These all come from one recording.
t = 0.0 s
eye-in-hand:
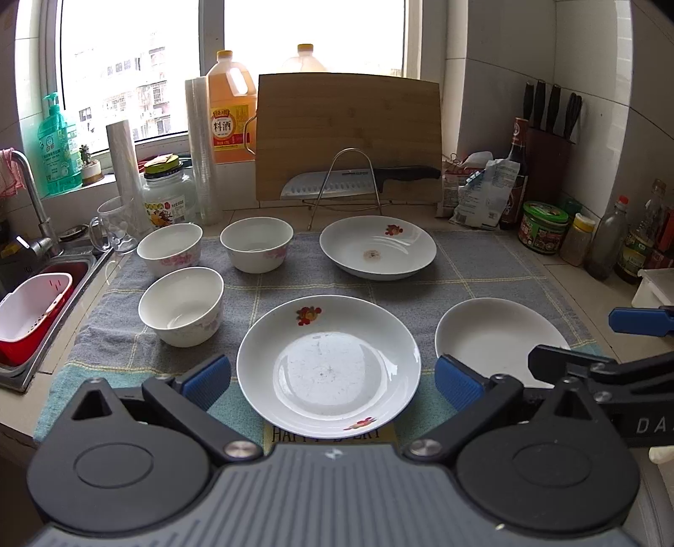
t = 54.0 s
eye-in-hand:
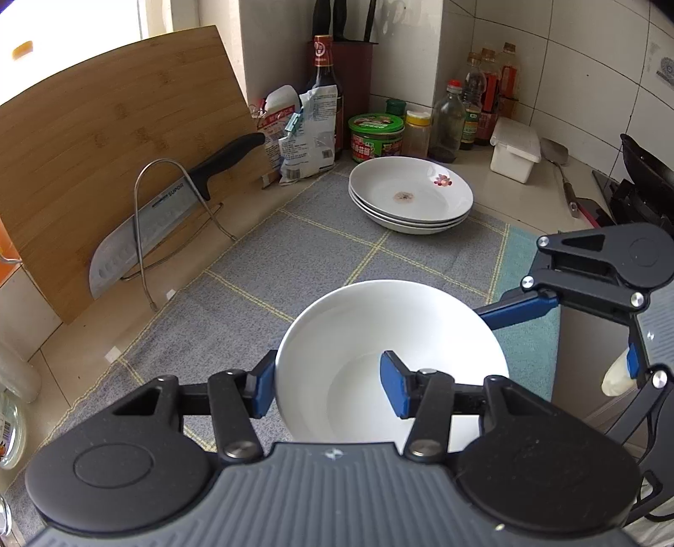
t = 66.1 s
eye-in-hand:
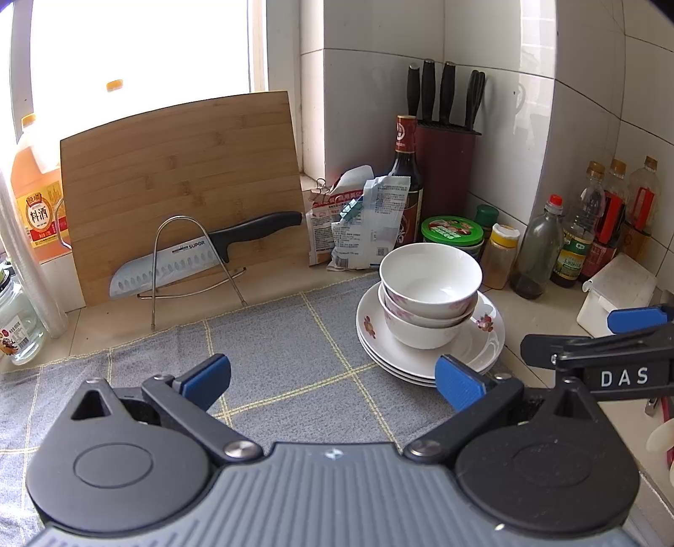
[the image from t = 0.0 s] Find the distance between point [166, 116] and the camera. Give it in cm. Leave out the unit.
64.1
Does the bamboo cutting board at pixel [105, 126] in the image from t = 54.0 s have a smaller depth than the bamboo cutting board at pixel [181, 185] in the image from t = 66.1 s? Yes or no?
yes
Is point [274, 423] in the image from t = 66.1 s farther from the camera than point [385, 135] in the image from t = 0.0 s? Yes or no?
no
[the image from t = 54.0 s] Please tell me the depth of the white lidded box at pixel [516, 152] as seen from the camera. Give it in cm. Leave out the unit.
50.5
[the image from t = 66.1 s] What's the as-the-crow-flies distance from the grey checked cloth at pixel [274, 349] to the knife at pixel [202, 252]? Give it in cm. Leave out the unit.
16.0
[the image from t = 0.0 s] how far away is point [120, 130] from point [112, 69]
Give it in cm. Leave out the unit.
32.2
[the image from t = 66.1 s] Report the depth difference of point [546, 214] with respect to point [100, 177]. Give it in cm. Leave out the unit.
6.0
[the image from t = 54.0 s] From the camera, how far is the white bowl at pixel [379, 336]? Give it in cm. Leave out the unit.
17.6
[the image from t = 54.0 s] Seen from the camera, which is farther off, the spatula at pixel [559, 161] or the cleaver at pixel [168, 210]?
spatula
